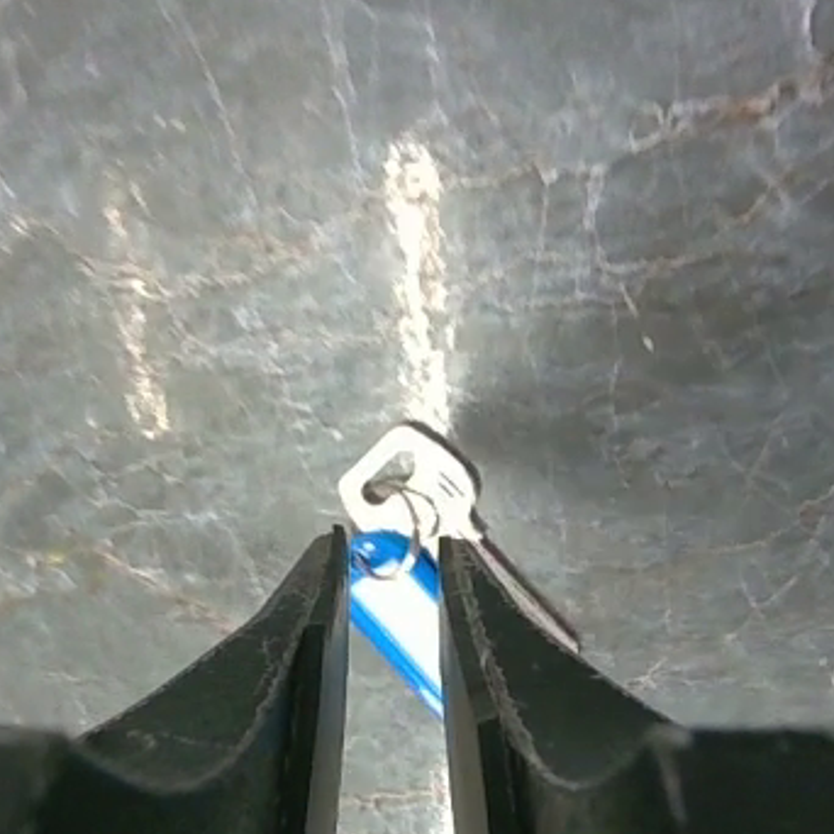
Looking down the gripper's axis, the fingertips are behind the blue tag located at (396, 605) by 11 millimeters.
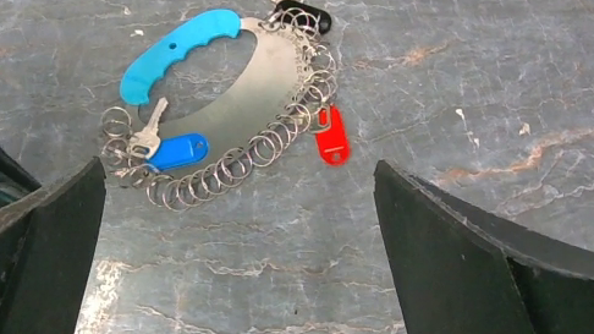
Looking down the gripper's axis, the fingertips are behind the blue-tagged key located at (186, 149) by 126 millimeters.
